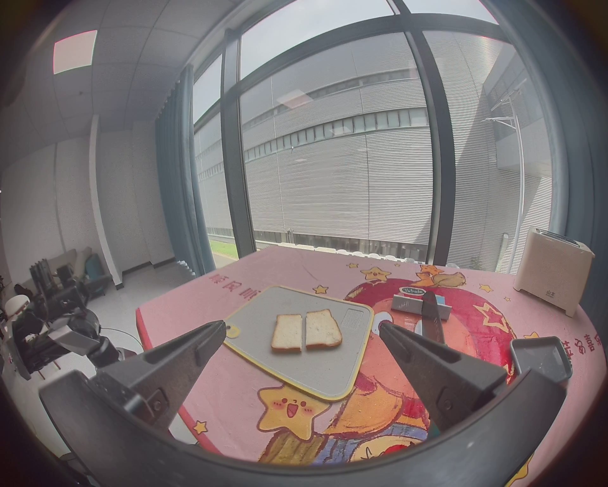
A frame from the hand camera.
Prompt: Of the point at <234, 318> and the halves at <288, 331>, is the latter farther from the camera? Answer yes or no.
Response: no

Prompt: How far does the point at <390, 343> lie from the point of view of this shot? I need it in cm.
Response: ~7.9 cm

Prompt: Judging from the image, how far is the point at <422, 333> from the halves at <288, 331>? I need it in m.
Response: ~0.227 m

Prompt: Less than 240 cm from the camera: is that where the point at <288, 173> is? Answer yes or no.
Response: yes

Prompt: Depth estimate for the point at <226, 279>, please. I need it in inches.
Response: ~18.6 in

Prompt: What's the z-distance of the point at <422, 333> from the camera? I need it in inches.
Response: ~8.8 in

